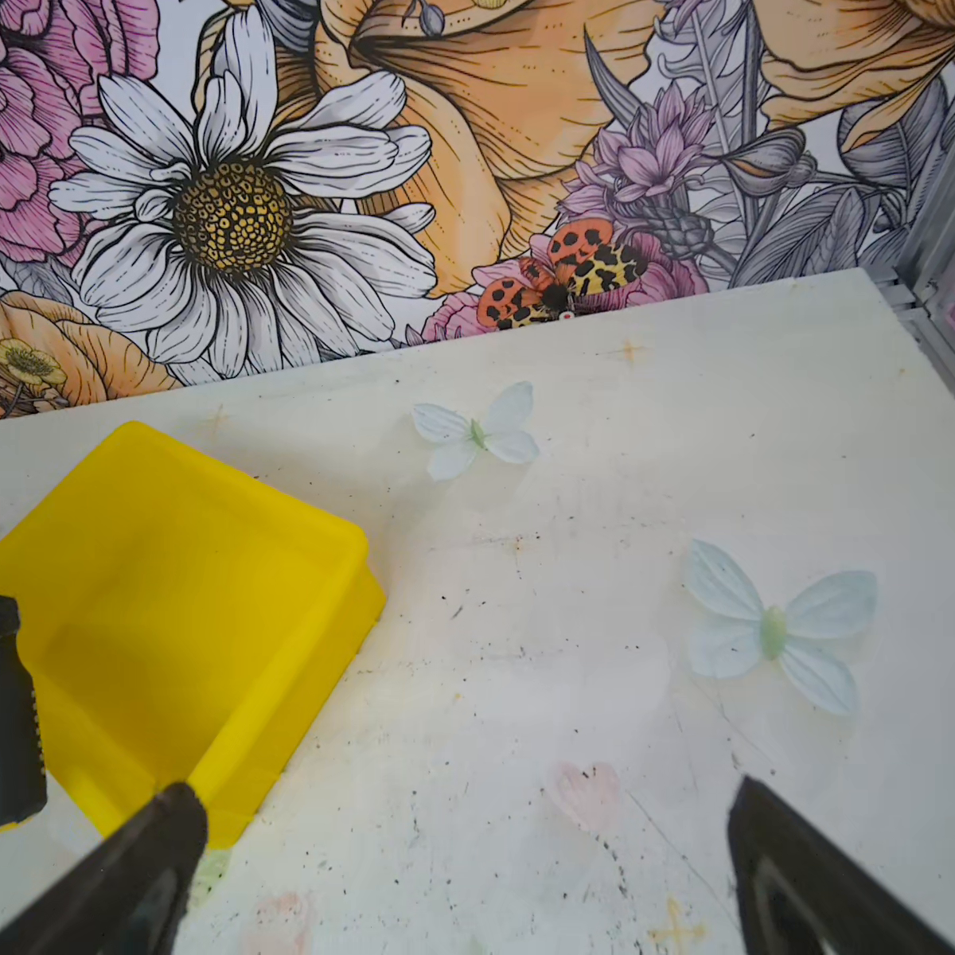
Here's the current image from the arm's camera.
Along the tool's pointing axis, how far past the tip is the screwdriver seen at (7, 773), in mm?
99 millimeters

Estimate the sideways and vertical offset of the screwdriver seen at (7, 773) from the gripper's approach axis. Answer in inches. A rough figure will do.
Left 8 inches and down 5 inches

